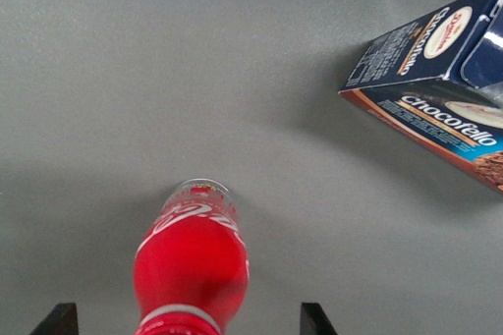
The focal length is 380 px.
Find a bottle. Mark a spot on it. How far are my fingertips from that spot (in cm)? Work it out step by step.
Where the fingertips would meet: at (185, 310), depth ≈ 15.5 cm
Bottle: at (192, 257), depth ≈ 14.7 cm
Ahead = object depth - fingertip depth = 14.7 - 15.5 = -0.8 cm
Right of the fingertips ≈ 0.3 cm
Down from the fingertips ≈ -2.3 cm
Straight-line distance = sqrt(ahead^2 + right^2 + down^2) = sqrt((-0.8)^2 + 0.3^2 + (-2.3)^2) = 2.5 cm
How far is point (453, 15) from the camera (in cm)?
16.6
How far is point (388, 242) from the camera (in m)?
0.286
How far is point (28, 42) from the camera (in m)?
0.259
